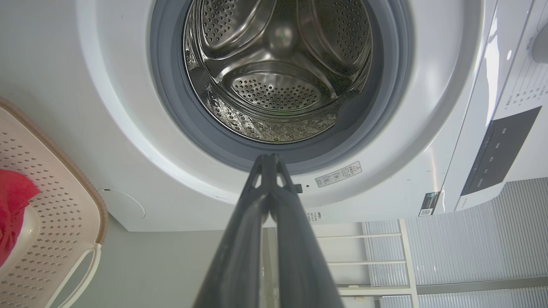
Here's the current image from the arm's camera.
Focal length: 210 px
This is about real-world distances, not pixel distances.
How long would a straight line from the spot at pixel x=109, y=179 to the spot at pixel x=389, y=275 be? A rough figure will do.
308 cm.

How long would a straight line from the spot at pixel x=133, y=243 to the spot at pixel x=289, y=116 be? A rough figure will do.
61 cm.

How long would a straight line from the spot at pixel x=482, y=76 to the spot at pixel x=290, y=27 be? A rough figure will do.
46 cm.

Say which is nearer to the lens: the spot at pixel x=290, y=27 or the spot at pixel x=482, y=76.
The spot at pixel x=482, y=76.

